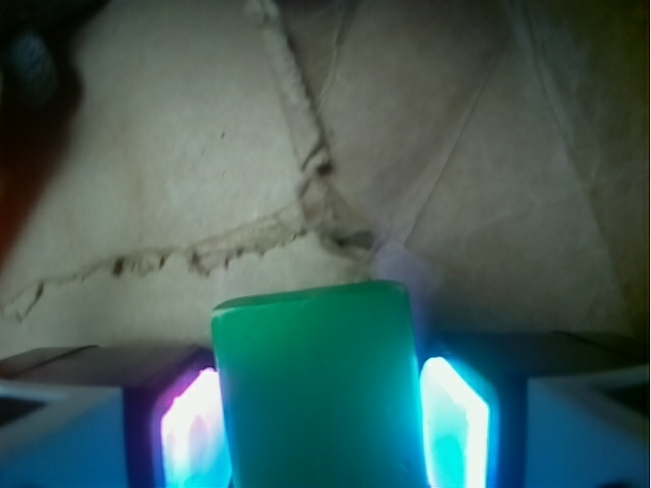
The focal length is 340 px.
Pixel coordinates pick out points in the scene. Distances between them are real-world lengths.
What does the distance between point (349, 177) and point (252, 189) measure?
0.020 metres

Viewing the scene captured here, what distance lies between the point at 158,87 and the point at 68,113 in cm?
2.2

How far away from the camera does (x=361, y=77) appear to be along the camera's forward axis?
0.232ft

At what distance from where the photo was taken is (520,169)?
6.9 centimetres

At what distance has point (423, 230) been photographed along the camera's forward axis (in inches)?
2.72

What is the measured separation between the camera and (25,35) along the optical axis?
7.0 centimetres

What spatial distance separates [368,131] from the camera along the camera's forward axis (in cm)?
7.0

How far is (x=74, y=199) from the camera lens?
72 mm

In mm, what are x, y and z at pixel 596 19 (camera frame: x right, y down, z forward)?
(67, -53, 68)

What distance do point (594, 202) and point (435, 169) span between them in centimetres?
3.6

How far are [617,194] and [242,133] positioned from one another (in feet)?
0.271

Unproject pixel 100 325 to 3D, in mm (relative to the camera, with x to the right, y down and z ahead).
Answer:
(-45, 17, 71)

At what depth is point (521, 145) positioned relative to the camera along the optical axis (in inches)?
2.73

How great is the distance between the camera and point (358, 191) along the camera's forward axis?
0.070 m

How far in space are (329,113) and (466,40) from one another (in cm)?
3.5

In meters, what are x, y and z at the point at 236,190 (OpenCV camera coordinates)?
(-0.015, -0.012, 0.071)

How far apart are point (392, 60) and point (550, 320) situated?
2.54 inches

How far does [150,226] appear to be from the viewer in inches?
2.81
